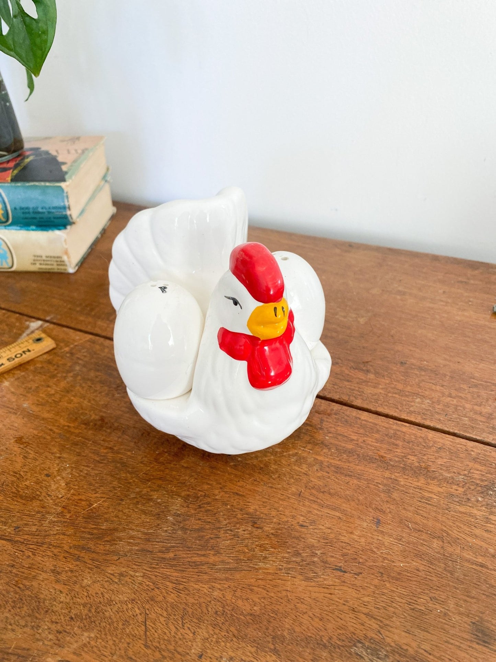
> Could you tell me the width of the ceramic chicken figurine, in cm? Answer in JSON.
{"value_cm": 11.0}
> How much distance separates the camera from the ceramic chicken figurine, in cm? Answer in JSON.
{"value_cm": 34.1}
